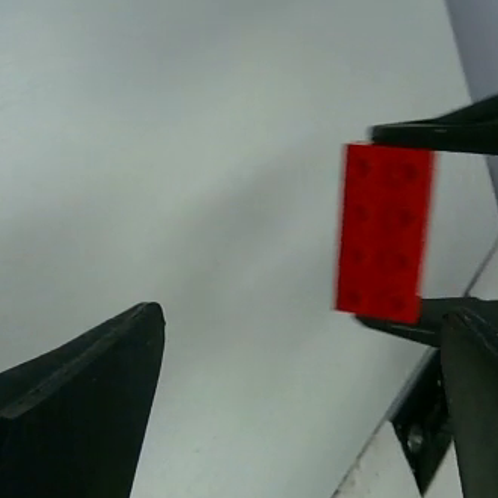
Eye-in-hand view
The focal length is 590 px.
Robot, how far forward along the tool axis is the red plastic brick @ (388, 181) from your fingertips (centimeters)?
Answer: 6.8 cm
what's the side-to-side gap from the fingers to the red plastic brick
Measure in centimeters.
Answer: right by 2.9 cm
